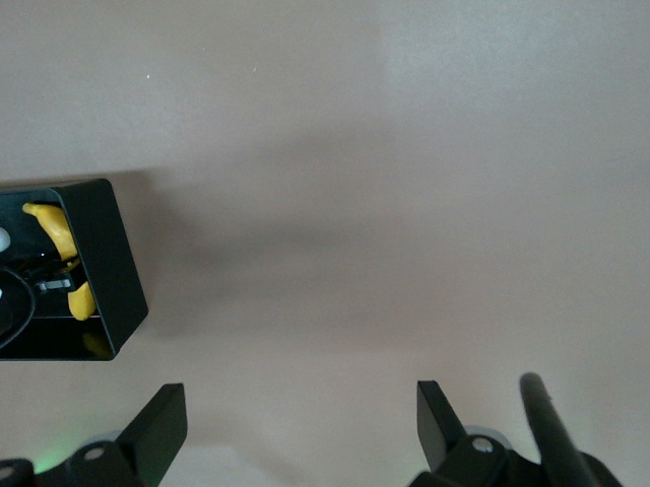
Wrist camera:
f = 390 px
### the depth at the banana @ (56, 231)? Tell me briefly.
The banana @ (56, 231) sits about 52.8 centimeters away.

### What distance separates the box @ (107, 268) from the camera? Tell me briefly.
51.2 centimeters.

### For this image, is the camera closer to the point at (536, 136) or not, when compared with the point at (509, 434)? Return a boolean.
True

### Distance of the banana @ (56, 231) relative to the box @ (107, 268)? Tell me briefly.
Close to 9.4 centimeters.

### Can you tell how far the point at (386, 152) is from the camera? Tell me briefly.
Around 47.7 centimeters.

